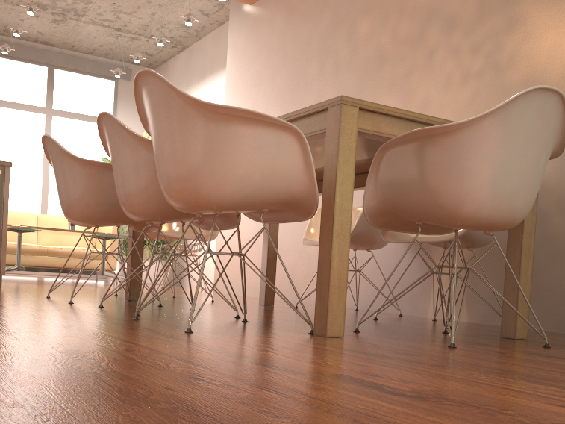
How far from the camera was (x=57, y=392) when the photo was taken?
940 millimetres

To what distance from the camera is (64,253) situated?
26.2ft

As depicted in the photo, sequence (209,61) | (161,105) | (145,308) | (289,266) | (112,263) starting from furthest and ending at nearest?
1. (209,61)
2. (112,263)
3. (289,266)
4. (145,308)
5. (161,105)

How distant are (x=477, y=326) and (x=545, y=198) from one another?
764 mm

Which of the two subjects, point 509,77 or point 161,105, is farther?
point 509,77

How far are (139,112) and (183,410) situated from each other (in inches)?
69.1

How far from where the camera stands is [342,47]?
5298 mm

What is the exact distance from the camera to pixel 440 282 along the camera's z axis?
238 centimetres

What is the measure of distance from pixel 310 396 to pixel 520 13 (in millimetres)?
3404

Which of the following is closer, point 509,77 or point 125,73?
point 509,77

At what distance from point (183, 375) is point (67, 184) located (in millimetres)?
2433

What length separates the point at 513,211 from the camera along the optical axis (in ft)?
7.65

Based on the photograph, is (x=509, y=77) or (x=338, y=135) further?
(x=509, y=77)

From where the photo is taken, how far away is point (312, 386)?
1.16 meters

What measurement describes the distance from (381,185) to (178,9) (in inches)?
259

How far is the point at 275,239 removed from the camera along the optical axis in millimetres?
4453

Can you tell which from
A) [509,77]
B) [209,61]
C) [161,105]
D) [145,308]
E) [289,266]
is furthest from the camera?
[209,61]

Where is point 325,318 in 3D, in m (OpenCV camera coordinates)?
(0.14, 0.36, 2.21)

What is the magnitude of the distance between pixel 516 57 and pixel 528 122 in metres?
1.77

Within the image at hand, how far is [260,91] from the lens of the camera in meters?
6.33

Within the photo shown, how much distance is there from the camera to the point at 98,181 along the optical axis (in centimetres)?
334

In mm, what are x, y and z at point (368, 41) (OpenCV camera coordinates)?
(617, -1222, 5032)

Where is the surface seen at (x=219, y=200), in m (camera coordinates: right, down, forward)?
(-0.21, -0.04, 2.23)
